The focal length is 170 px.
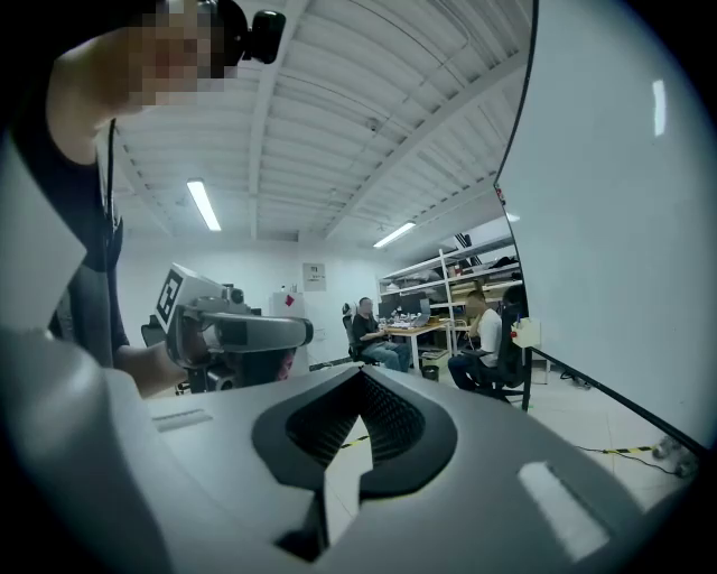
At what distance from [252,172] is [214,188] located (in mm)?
850

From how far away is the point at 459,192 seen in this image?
2.445m

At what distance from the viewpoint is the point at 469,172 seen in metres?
1.942

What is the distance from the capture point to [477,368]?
1.240 meters

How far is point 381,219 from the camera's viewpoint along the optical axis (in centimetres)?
327.6

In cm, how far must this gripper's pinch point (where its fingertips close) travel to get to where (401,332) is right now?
229.0

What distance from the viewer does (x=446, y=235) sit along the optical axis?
10.943 ft

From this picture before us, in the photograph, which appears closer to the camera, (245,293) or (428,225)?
(245,293)

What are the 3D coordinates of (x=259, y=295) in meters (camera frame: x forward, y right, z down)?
(2.837, -1.882, 0.198)

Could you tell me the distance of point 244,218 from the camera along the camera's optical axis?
2.508 metres

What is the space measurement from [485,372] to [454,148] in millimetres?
2445

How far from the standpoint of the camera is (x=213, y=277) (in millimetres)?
2468

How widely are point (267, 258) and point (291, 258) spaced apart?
488 mm

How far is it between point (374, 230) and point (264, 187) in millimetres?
2374

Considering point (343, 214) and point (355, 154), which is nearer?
point (355, 154)

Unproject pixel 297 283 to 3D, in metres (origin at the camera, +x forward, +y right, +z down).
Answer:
(3.178, -1.250, -0.031)

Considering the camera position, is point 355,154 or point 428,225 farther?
point 428,225

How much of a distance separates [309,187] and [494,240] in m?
2.757

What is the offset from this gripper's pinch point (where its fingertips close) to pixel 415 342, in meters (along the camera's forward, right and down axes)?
(1.993, 0.709, 0.706)

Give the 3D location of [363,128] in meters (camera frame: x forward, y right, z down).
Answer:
(1.337, 0.020, -1.565)

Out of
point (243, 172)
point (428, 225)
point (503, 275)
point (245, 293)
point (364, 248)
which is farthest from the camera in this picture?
point (364, 248)

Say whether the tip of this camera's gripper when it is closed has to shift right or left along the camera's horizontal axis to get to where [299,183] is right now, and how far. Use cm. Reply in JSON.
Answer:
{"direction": "left", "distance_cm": 83.6}

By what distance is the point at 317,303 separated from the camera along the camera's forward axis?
3231 mm

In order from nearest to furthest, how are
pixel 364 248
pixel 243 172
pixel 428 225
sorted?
pixel 243 172 → pixel 428 225 → pixel 364 248

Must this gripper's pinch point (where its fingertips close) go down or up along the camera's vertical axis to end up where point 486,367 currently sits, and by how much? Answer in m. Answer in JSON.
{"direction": "down", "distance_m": 0.673}

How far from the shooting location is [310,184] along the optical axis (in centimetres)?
209.3

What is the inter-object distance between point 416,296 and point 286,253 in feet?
8.618
